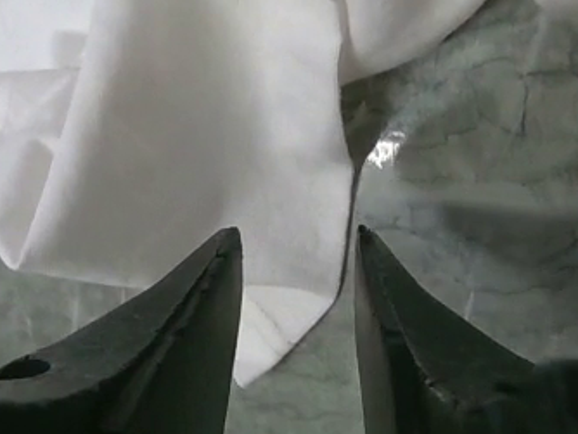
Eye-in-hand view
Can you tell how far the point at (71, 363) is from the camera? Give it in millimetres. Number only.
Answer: 81
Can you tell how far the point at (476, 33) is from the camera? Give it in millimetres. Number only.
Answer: 135
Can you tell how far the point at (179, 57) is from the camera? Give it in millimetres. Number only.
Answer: 155
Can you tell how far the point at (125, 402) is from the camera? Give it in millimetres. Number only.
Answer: 72
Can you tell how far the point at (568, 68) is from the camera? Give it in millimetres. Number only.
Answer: 125
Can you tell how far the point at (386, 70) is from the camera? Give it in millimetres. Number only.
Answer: 146
